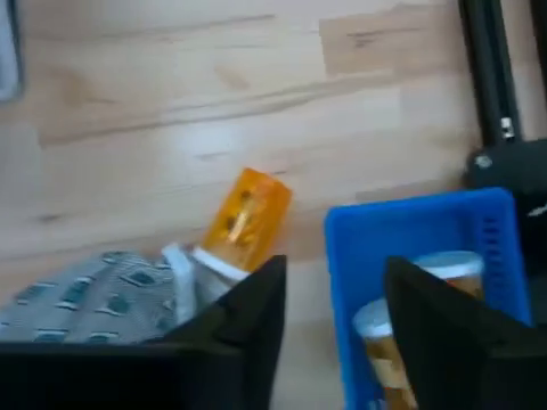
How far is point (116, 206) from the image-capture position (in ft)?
0.93

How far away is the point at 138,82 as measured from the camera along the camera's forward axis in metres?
0.28

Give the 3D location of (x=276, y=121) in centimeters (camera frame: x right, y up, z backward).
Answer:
(0.3, 6.3, -28.0)

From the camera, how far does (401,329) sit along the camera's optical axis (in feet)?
0.29

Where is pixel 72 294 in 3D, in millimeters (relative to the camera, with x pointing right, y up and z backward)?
(-106, -47, -204)

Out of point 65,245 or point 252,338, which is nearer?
point 252,338

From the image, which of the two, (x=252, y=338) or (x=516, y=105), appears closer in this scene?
(x=252, y=338)

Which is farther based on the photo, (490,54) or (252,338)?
(490,54)

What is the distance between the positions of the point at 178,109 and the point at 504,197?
0.23 metres

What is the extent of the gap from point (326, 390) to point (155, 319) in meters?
0.14

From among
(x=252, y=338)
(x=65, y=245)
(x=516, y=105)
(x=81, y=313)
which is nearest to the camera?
(x=252, y=338)

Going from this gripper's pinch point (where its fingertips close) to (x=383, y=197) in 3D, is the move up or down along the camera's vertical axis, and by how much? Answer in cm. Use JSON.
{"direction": "up", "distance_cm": 2.5}

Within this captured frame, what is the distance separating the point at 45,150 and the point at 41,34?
87 millimetres

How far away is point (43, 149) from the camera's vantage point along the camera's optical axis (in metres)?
0.29

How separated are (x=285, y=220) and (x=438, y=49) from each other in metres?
0.18

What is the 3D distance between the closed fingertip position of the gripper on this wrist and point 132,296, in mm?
149

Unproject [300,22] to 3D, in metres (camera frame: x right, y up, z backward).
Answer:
(0.021, 0.139, -0.281)

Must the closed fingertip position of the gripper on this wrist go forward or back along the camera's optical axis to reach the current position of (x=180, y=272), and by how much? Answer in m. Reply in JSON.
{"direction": "forward", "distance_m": 0.124}

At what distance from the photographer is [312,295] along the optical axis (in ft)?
0.91

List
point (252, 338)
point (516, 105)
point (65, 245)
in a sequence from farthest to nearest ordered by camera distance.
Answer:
point (65, 245)
point (516, 105)
point (252, 338)

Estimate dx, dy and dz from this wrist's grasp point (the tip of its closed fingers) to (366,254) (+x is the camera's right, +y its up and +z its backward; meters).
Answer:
(0.050, -0.018, -0.161)

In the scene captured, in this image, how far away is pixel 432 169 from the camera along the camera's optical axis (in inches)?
10.82

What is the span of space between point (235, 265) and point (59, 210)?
14.0 cm

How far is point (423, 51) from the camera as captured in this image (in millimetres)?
277

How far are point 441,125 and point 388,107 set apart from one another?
0.143 feet

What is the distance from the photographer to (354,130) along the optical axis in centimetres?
27.8

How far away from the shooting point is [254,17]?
28.3 cm
